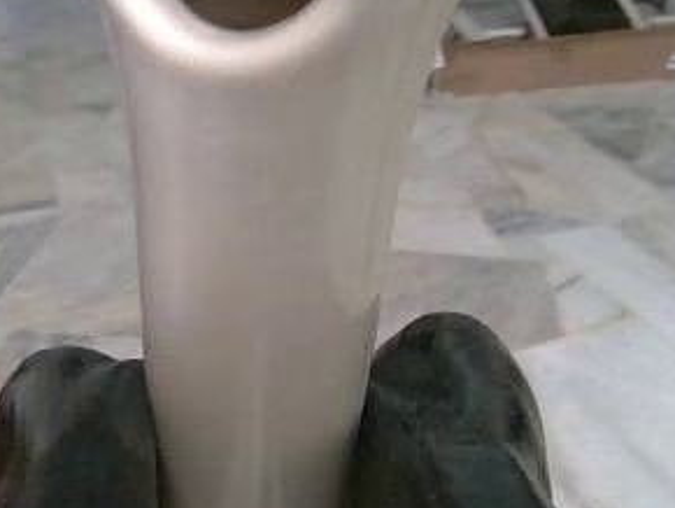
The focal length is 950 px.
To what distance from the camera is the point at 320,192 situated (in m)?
0.072

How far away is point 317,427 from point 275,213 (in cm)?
2.5

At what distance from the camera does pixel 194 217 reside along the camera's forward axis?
0.073m

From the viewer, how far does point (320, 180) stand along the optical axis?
7.1 centimetres

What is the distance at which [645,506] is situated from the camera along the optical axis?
3.659 feet

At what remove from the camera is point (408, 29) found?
0.067 meters

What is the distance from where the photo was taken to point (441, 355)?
4.22 inches

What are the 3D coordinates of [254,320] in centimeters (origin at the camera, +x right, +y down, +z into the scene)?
(-0.7, 0.5, 7.8)

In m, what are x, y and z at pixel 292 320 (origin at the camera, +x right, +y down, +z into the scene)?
(-0.004, 0.006, 0.079)

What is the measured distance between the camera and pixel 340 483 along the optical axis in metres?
0.096

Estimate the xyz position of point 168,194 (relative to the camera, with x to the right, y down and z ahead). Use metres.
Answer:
(-0.013, -0.005, 0.073)

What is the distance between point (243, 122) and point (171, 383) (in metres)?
0.027

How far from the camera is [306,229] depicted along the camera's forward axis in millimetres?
74

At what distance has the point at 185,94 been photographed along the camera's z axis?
0.214ft

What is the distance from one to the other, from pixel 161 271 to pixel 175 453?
0.053 feet
